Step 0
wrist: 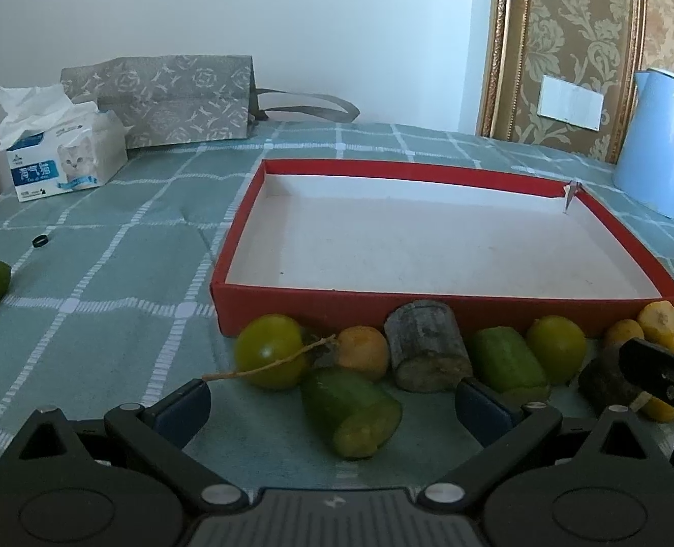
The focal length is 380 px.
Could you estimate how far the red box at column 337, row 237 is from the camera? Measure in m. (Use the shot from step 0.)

The camera is 0.276 meters from the red box at column 337, row 237.

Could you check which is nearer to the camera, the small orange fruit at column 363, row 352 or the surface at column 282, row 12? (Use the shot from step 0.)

The small orange fruit at column 363, row 352 is closer to the camera.

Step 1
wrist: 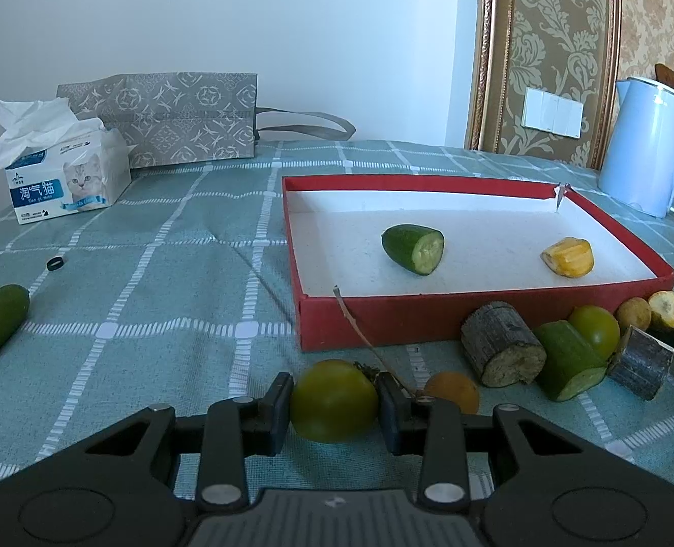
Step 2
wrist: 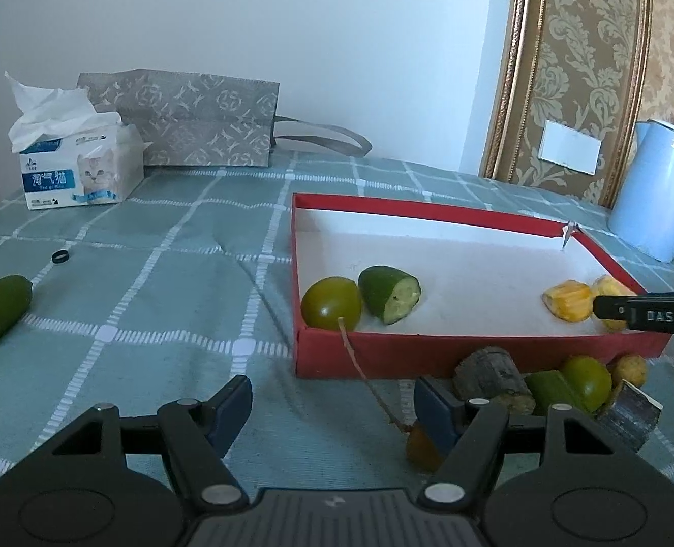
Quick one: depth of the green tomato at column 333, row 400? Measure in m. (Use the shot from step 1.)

About 0.126 meters.

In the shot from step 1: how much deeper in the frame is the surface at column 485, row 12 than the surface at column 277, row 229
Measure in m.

0.262 meters more distance.

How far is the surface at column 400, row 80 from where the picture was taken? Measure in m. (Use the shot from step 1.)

Somewhere near 0.727 meters.

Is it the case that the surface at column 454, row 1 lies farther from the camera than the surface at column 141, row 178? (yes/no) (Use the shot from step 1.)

Yes

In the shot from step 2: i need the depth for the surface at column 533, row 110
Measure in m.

Approximately 0.665 meters.

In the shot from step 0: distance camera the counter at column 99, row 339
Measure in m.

0.181 meters or so.

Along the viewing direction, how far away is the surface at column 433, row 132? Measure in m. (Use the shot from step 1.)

The surface at column 433, row 132 sits about 0.793 meters away.

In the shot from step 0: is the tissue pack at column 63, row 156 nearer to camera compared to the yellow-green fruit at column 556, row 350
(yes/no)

No

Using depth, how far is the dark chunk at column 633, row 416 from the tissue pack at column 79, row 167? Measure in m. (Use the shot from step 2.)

roughly 0.501 meters

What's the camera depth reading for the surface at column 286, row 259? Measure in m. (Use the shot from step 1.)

0.272 meters from the camera.

